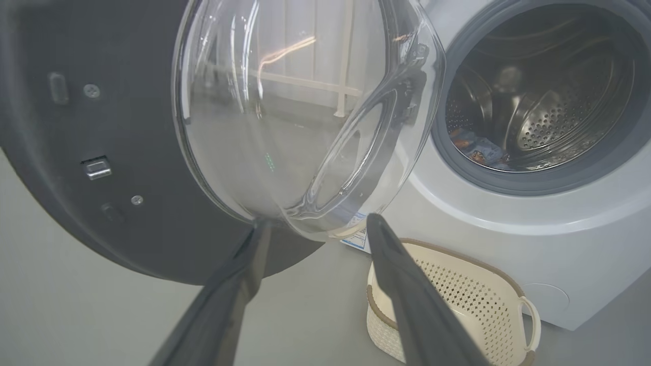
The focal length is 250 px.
Estimate how far from the lens the basket @ (457, 292) is. Round it.
56 centimetres.

what is distance of the washing machine door @ (101, 127) to the camera
Round it.
15 centimetres.

I want to know how far the clothes @ (480, 150) is from the camera. Round it.
57 centimetres.

distance from camera to the surface at (497, 88)? Round it.
68 centimetres.

